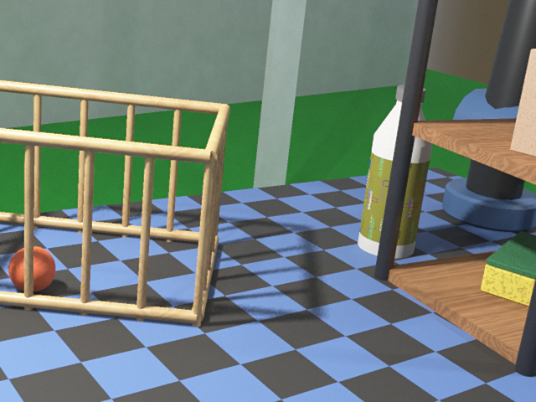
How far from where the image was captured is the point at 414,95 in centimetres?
73.0

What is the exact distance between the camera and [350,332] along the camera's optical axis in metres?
0.674

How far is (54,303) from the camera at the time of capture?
2.127 ft

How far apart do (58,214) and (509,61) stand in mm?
562

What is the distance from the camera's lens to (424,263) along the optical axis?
2.669ft

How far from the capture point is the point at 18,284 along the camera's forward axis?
66.9 cm

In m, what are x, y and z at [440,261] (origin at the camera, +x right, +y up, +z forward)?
(0.181, -0.064, 0.823)

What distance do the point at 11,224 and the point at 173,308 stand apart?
0.268 meters

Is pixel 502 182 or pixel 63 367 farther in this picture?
pixel 502 182

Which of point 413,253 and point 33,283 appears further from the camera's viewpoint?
point 413,253

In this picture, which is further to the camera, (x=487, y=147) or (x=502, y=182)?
(x=502, y=182)

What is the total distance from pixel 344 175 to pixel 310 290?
2681 millimetres

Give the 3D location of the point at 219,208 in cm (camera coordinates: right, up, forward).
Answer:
(-5.1, -0.7, 81.6)

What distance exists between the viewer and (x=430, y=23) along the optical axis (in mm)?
709

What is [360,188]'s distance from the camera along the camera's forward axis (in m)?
1.089

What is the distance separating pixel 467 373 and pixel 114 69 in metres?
3.510

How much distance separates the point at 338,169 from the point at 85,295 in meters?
2.886

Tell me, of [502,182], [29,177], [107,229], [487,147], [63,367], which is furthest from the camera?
[502,182]

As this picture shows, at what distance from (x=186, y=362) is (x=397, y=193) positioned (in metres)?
0.280

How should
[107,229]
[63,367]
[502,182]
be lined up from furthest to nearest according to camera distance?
1. [502,182]
2. [107,229]
3. [63,367]

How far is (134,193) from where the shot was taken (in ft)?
9.444

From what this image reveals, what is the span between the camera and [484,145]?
0.681 metres

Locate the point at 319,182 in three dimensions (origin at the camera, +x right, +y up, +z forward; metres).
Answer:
(0.072, 0.026, 1.096)
